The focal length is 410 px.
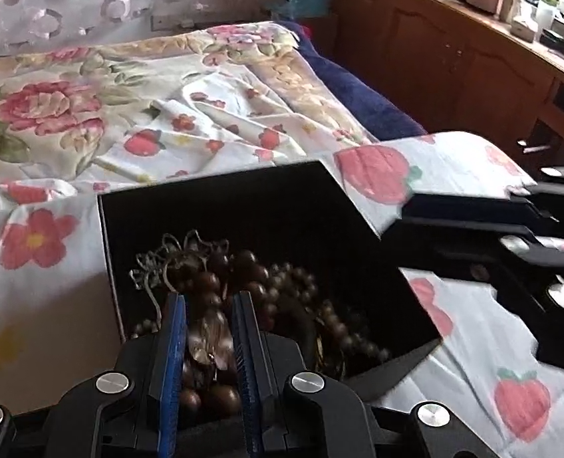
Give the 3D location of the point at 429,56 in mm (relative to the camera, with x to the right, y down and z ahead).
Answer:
(589, -640, 1403)

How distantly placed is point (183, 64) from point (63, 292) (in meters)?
0.981

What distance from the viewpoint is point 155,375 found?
0.081 meters

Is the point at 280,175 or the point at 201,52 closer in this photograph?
the point at 280,175

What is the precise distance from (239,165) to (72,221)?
0.398 meters

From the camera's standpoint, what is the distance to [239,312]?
11.0 cm

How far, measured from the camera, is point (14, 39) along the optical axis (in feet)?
4.655

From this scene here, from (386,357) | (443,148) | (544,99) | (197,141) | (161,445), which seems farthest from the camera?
(544,99)

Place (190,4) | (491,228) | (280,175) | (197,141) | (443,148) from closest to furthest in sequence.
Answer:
(491,228)
(280,175)
(443,148)
(197,141)
(190,4)

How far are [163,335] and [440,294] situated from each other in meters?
0.212

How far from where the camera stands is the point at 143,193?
19.7 cm

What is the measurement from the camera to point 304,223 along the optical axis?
24.6 cm

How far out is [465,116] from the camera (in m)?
1.352

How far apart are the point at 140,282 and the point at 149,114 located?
711 millimetres

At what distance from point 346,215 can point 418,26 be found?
4.890 ft

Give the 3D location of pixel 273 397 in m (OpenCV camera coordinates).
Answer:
(-0.001, 0.035, 0.080)

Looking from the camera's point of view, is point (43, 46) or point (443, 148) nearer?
point (443, 148)

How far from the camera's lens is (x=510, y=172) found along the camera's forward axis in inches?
15.18

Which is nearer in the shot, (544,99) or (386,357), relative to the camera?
(386,357)

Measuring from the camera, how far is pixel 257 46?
1142 mm

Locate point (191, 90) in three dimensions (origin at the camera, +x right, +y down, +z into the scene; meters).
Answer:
(-0.214, -0.339, 0.941)

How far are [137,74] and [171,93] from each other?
0.146m

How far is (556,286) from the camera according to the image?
0.086m
